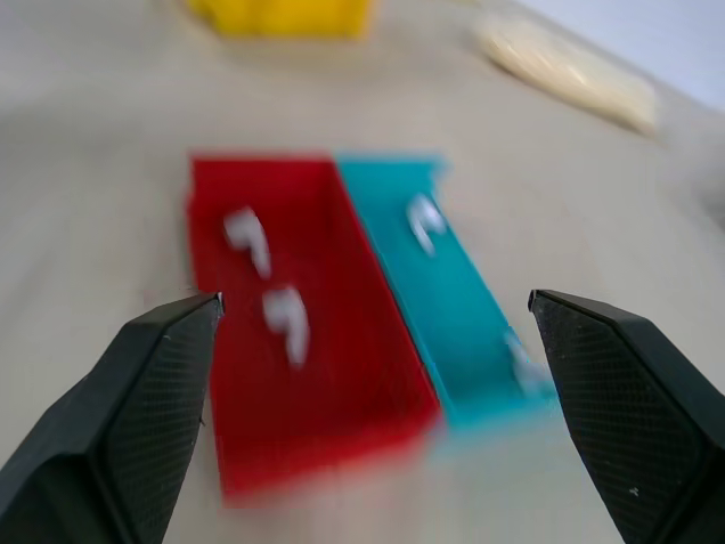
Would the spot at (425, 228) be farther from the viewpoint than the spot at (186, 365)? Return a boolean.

true

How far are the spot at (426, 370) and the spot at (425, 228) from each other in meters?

0.110 m

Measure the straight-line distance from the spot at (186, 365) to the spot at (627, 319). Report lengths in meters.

0.077 m

